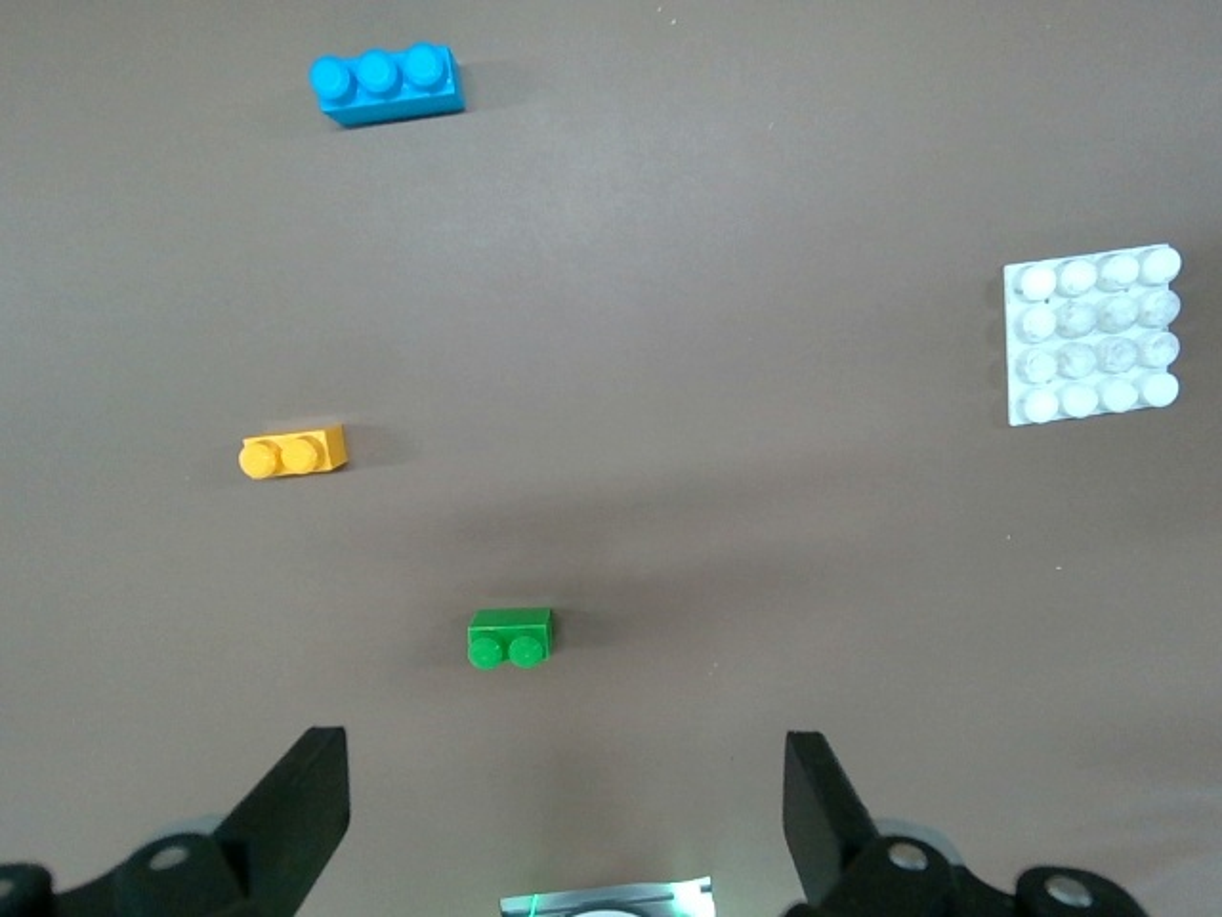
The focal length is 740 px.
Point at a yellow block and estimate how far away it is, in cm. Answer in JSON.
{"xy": [291, 453], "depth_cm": 53.7}
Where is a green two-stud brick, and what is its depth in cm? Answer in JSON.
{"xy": [508, 639], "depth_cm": 57.8}
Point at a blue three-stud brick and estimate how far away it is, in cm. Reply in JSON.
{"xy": [386, 85], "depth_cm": 49.7}
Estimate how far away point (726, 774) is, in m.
0.65
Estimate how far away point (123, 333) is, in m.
0.57
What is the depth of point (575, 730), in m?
0.64
